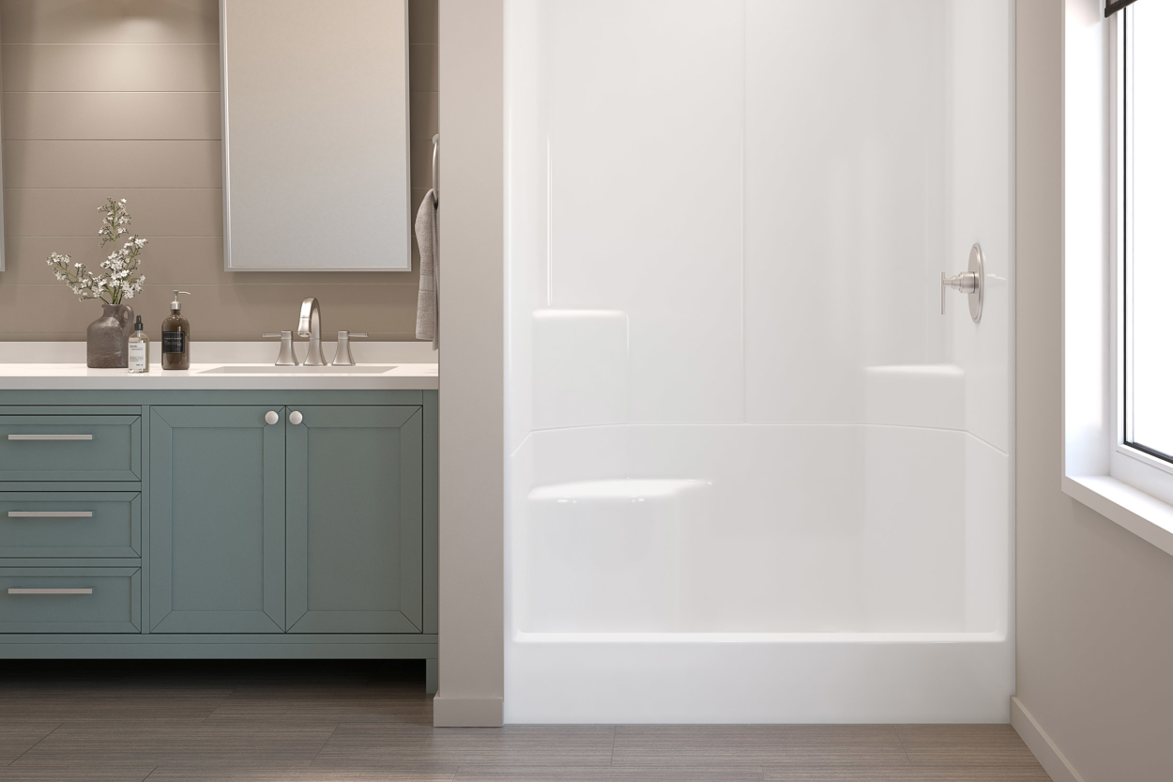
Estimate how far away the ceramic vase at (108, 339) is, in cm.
303.1
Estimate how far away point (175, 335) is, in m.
3.02
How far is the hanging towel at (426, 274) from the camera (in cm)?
268.6
